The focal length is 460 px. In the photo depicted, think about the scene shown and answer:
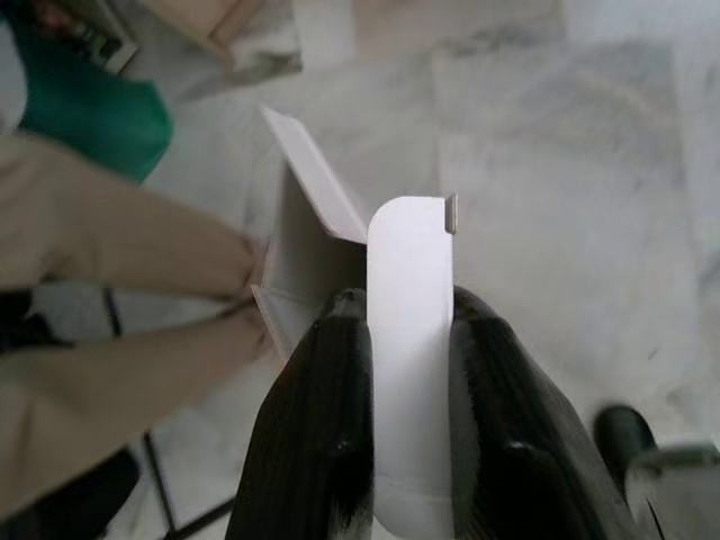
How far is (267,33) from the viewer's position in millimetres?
920

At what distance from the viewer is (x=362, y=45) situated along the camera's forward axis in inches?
33.50

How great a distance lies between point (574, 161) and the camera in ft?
2.203

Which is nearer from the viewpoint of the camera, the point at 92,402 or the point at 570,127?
the point at 92,402

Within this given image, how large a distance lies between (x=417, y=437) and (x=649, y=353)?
642 mm

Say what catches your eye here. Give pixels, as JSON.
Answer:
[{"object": "white cardboard carton", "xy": [349, 264]}]

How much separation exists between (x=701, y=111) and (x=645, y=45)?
0.128 metres

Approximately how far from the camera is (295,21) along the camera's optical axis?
2.952ft

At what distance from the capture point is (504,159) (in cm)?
71.3

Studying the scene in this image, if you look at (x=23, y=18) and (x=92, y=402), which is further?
(x=23, y=18)

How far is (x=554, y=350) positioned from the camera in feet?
2.099

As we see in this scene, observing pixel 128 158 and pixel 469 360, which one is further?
pixel 128 158

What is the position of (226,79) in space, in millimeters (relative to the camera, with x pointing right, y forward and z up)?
(-283, 943, 386)

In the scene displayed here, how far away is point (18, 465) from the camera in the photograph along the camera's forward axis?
359 millimetres

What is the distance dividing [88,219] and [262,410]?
0.428 metres

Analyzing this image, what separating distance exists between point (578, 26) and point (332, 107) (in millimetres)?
424

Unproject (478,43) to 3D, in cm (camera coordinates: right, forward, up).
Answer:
(19.3, 76.4, 37.3)

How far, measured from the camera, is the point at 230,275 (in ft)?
2.034
